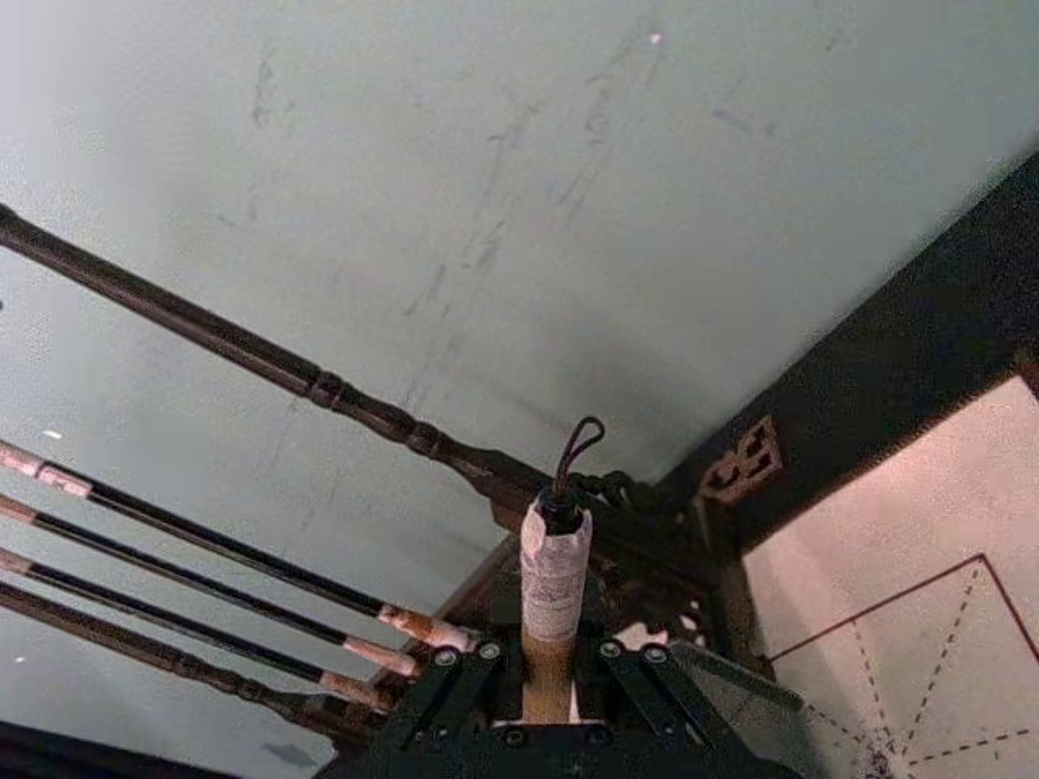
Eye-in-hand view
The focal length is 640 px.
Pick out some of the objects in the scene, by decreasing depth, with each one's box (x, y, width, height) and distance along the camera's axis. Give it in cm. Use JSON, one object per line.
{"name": "black stick", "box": [0, 583, 370, 159], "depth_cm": 38.8}
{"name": "black stick", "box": [0, 440, 472, 211], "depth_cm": 30.3}
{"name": "black stick", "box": [0, 204, 550, 310], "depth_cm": 25.0}

